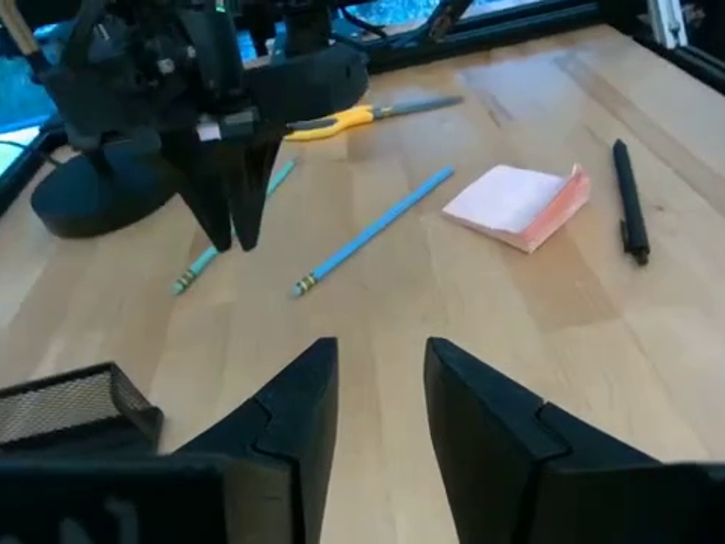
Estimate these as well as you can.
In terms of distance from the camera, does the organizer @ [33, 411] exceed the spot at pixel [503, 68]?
no
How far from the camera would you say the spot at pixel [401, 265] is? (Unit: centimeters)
34.4 centimeters
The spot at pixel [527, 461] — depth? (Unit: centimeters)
6.1 centimeters
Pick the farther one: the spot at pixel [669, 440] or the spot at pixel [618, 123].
the spot at pixel [618, 123]
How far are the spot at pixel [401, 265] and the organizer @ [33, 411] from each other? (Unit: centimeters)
25.0 centimeters
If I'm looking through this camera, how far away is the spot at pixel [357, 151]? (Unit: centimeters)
47.4 centimeters
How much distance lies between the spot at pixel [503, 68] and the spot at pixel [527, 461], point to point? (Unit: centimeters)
56.8 centimeters
